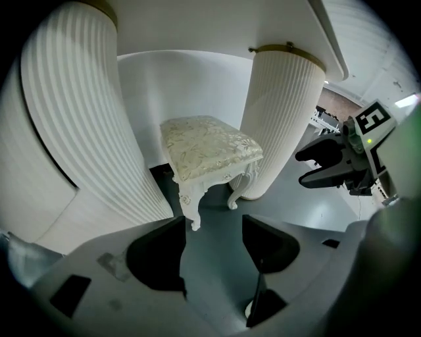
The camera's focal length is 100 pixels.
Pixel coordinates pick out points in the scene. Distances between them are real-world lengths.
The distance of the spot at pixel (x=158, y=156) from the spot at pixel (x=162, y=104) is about 33 cm.
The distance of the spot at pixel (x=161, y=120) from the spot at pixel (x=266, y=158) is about 57 cm.
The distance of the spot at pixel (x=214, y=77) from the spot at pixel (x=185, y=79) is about 17 cm.
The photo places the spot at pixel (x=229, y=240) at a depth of 42 cm.
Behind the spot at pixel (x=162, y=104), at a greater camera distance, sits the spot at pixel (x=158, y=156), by 18 cm.
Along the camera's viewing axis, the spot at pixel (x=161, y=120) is 50 cm out.
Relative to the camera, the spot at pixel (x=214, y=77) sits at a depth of 45 cm.
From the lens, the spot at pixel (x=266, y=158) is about 39 cm away.
